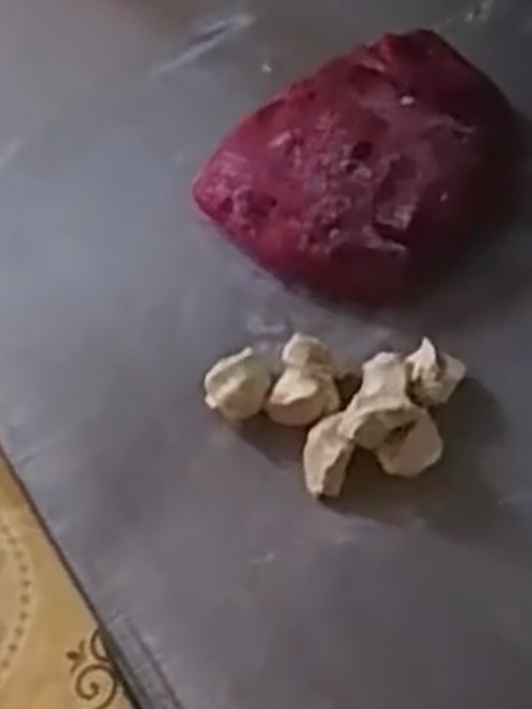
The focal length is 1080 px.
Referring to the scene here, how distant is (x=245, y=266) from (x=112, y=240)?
0.101 metres

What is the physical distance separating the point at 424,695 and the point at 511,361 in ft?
0.713

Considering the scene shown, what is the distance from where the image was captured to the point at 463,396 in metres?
0.706

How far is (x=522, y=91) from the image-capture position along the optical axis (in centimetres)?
81.4

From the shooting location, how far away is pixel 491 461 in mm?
692

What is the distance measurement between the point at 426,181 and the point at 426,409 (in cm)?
16.4

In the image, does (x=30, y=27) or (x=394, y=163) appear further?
(x=30, y=27)

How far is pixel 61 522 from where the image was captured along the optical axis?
2.347 ft

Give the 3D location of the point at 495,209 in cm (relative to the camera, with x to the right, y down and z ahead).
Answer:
(16.2, -10.3, 75.6)

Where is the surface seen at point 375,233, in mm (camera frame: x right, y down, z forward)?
(76, -84, 744)

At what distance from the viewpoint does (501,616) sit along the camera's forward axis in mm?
657

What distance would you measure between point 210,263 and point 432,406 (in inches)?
7.48

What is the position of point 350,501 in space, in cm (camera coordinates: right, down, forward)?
(5.4, 9.1, 69.3)

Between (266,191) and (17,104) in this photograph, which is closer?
(266,191)

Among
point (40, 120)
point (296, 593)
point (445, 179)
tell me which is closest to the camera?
point (296, 593)

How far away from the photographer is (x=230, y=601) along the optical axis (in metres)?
0.679

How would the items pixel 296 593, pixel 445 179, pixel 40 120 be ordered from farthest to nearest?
pixel 40 120 > pixel 445 179 > pixel 296 593

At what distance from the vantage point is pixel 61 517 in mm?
716

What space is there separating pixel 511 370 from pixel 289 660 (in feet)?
0.760

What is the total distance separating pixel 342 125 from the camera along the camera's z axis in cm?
76.3

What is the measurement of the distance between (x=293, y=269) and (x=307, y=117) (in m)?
0.112

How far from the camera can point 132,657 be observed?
0.673 m

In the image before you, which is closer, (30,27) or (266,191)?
(266,191)
